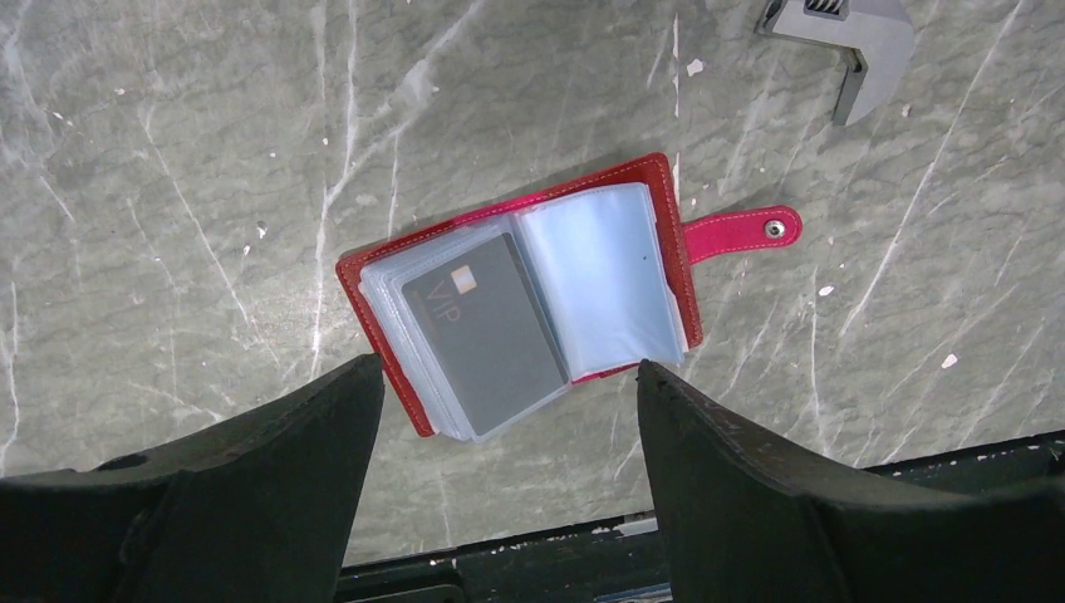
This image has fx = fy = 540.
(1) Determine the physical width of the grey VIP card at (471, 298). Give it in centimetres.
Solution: The grey VIP card at (471, 298) is approximately 5.3 cm in width.
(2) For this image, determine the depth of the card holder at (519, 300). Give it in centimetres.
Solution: Measured from the camera, the card holder at (519, 300) is 24.8 cm away.
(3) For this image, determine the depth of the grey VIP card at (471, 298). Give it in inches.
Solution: Measured from the camera, the grey VIP card at (471, 298) is 9.4 in away.
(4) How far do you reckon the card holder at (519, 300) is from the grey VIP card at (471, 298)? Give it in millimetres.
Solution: distance from the card holder at (519, 300) to the grey VIP card at (471, 298) is roughly 22 mm
